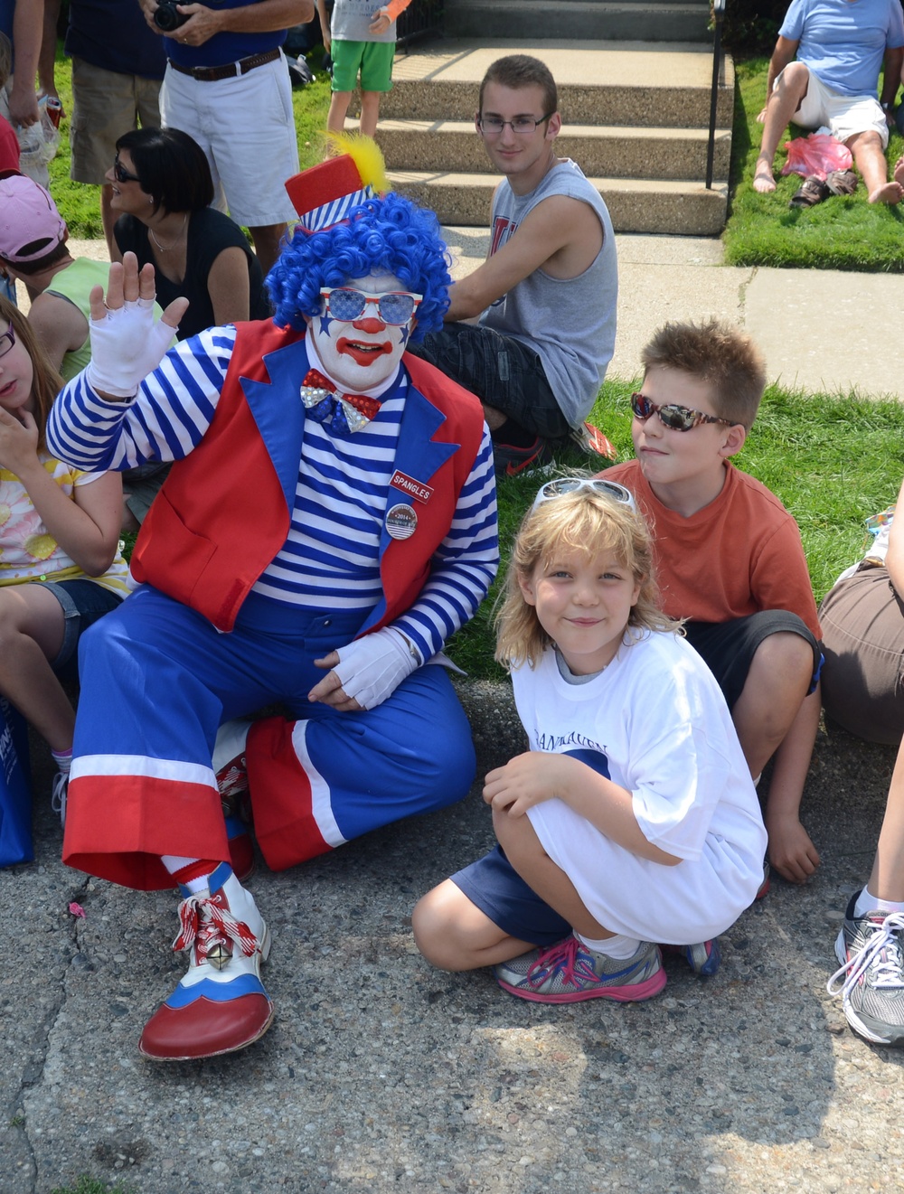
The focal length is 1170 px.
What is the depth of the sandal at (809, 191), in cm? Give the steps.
Edge pixels: (792, 195), (830, 195)
True size ≈ 20.3 cm
Size in the image = 830 − 792 = 38 px
Depth = focal length × true size ÷ size in the image = 1170 × 20.3 ÷ 38 = 625.0 cm
